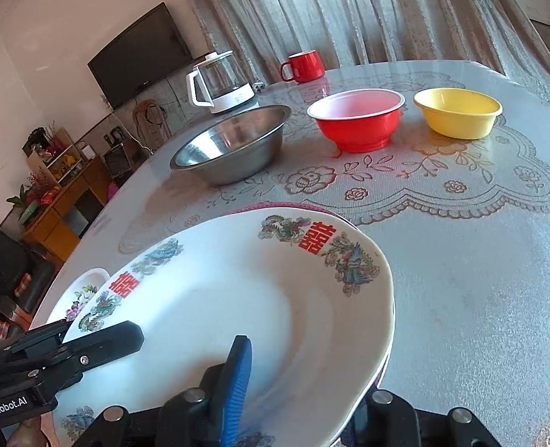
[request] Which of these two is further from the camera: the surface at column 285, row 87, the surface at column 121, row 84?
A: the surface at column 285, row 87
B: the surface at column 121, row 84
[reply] B
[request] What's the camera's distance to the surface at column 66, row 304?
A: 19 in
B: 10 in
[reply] B
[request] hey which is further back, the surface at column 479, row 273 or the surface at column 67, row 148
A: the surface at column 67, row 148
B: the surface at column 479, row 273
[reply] A
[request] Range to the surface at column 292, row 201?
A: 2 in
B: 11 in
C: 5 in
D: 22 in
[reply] B
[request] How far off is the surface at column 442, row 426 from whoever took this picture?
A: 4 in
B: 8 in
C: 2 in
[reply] C
